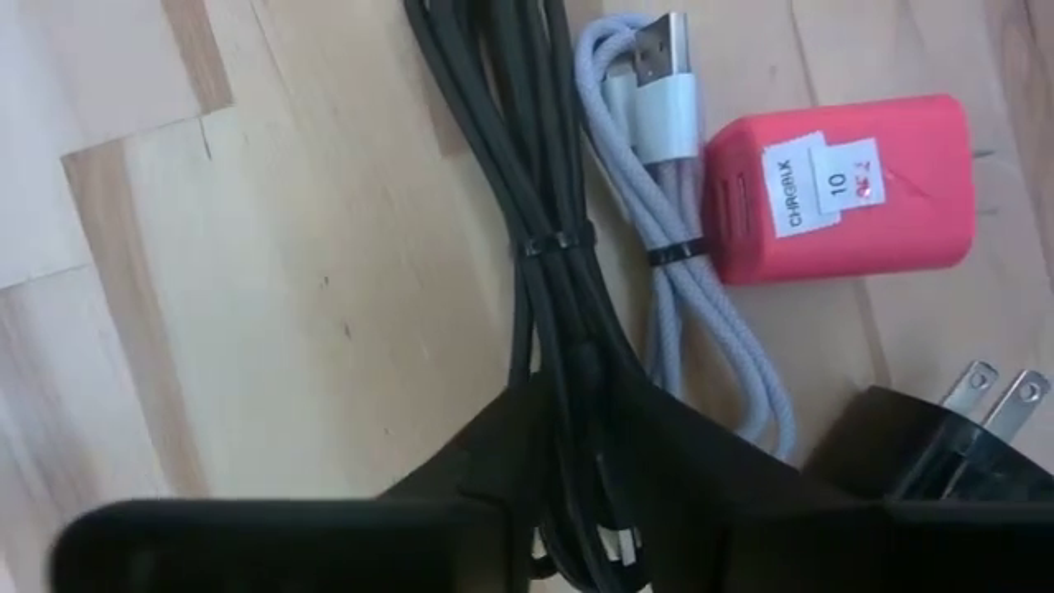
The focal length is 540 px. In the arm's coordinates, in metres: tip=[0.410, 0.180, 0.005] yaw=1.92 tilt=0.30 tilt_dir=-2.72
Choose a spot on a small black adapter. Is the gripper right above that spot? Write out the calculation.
Small black adapter: at (906, 452)
Going straight down, the gripper lands at: (581, 391)
Error right in the image: about 0.066 m
Error up in the image: about -0.011 m
Image right, in the arm's axes = (cos(yaw), sin(yaw)) = (cos(1.92), sin(1.92)) = (-0.342, 0.940)
Image up, in the arm's axes = (-sin(yaw), cos(yaw)) = (-0.940, -0.342)
Move = error right * image right + error up * image up = 0.066 * (-0.342, 0.940) + (-0.011) * (-0.940, -0.342) = (-0.012, 0.066) m
Target = tip + move = (0.410, 0.180) + (-0.012, 0.066) = (0.398, 0.246) m
Length of the move = sqrt((-0.012)^2 + 0.066^2) = 0.067 m
Lined up (within 0.02 m)? 0.067 >= 0.02, so no
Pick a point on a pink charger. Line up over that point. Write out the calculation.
Pink charger: at (840, 198)
Going straight down, the gripper lands at: (581, 391)
Error right in the image: about 0.044 m
Error up in the image: about 0.037 m
Image right, in the arm's axes = (cos(yaw), sin(yaw)) = (cos(1.92), sin(1.92)) = (-0.342, 0.940)
Image up, in the arm's axes = (-sin(yaw), cos(yaw)) = (-0.940, -0.342)
Move = error right * image right + error up * image up = 0.044 * (-0.342, 0.940) + 0.037 * (-0.940, -0.342) = (-0.050, 0.029) m
Target = tip + move = (0.410, 0.180) + (-0.050, 0.029) = (0.360, 0.209) m
Length of the move = sqrt((-0.050)^2 + 0.029^2) = 0.058 m
Lined up to begin with (within 0.02 m)? 0.058 >= 0.02, so no
